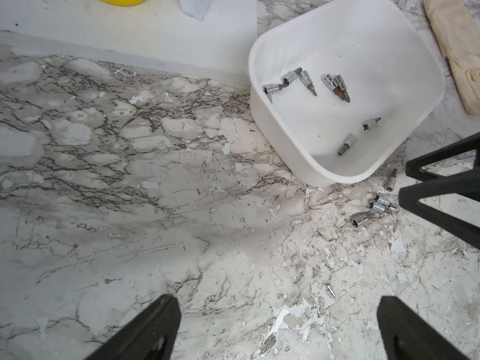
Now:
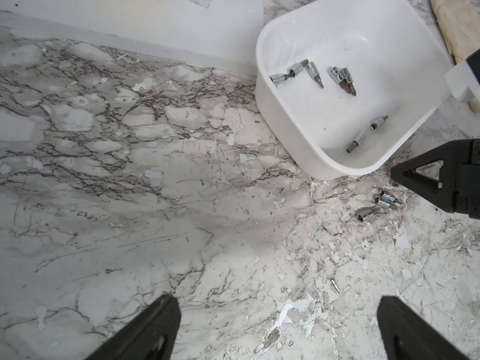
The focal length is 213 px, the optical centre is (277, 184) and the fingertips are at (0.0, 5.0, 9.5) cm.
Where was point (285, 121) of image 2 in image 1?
[277, 131]
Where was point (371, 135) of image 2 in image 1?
[365, 141]
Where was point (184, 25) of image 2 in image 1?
[179, 38]
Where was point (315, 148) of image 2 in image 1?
[306, 157]
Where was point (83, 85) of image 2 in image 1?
[81, 99]
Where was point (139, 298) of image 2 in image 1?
[138, 306]
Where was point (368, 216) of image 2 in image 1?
[363, 221]
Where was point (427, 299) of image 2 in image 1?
[423, 302]
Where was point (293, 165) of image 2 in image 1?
[288, 172]
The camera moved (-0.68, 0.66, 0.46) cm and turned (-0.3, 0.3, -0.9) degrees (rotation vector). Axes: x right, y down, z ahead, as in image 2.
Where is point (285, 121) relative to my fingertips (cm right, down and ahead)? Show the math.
In image 1: (277, 131)
Lens distortion: small
Without the rotation = (277, 131) rotated by (0.3, -0.3, 0.9) degrees = (277, 130)
Shift in y = 130 - 121 = 9 px, too small to triangulate
Estimated depth ≈ 19.7 cm
Right of the camera ≈ 0.8 cm
Down from the camera ≈ -5.5 cm
From the fingertips = (right, down, depth) - fingertips = (0.8, -5.5, 19.7) - (0.0, 5.0, 9.5) = (0.8, -10.5, 10.2) cm
Between the fingers? no
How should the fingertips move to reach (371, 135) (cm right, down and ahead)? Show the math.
In image 1: (365, 141)
Lens distortion: small
Without the rotation = (365, 141) rotated by (0.3, -0.3, 0.9) degrees = (364, 141)
Shift in x = 364 - 371 = -7 px, too small to triangulate
Estimated depth ≈ 28.6 cm
Right of the camera ≈ 12.7 cm
Down from the camera ≈ -6.2 cm
From the fingertips = (right, down, depth) - fingertips = (12.7, -6.2, 28.6) - (0.0, 5.0, 9.5) = (12.7, -11.2, 19.1) cm
Between the fingers? no
